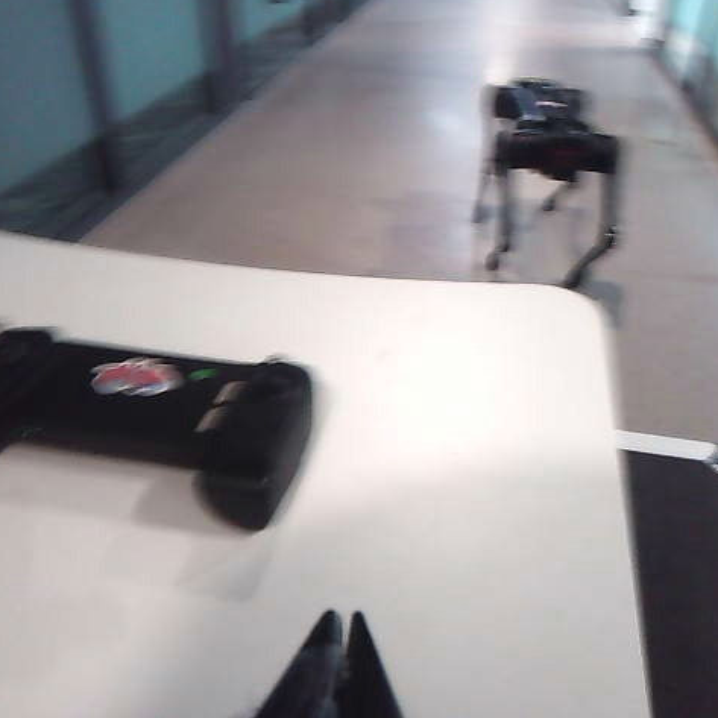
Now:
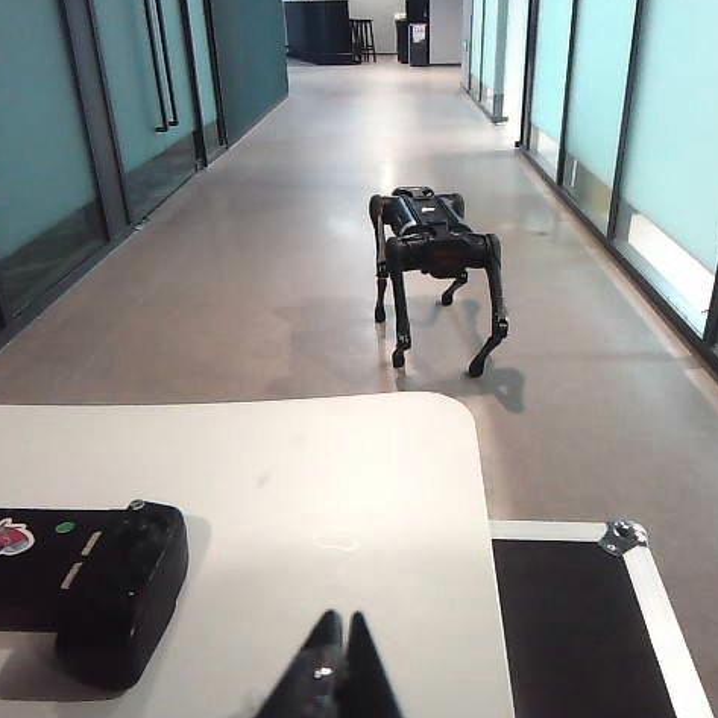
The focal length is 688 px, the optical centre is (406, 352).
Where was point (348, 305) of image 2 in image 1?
[447, 202]
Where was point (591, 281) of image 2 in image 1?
[709, 198]
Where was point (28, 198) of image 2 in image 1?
[142, 63]
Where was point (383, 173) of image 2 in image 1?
[496, 64]
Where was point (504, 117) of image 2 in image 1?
[634, 10]
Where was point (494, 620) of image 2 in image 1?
[617, 518]
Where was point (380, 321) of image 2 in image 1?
[477, 221]
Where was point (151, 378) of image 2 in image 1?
[250, 256]
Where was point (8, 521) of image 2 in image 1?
[144, 364]
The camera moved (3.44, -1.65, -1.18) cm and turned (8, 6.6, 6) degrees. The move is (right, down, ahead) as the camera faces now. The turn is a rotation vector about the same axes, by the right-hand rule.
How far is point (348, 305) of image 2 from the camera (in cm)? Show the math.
Same point in image 1: (447, 202)
Lens distortion: small
With the camera's turn undone = (447, 202) rotated by (-8, -6.6, -6) degrees = (357, 301)
Parallax in x = 357 - 348 = 9 px, too small to triangulate
Estimated depth ~ 253.6 cm
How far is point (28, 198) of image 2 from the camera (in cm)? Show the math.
Same point in image 1: (142, 63)
Lens distortion: small
With the camera's turn undone = (142, 63) rotated by (-8, -6.6, -6) degrees = (36, 191)
Parallax in x = 36 - 28 = 8 px, too small to triangulate
Estimated depth ~ 241.8 cm
